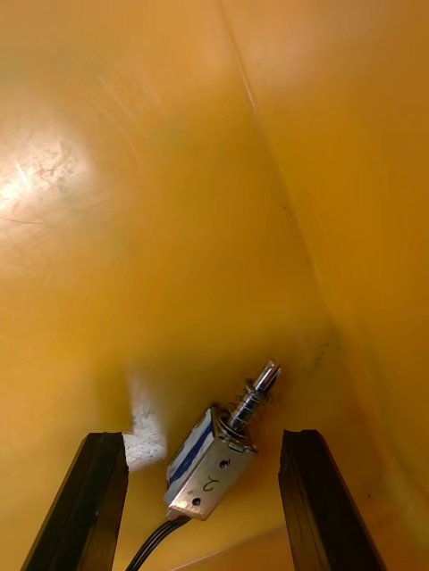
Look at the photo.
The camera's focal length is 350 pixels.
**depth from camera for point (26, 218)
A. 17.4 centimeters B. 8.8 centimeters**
B

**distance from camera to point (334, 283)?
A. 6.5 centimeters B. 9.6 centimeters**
B

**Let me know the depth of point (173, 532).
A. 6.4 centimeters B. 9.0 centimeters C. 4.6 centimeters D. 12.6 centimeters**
D

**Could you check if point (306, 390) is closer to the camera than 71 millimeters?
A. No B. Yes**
A

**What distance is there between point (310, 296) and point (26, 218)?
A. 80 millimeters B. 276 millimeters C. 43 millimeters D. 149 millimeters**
A

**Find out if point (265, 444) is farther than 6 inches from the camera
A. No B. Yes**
A

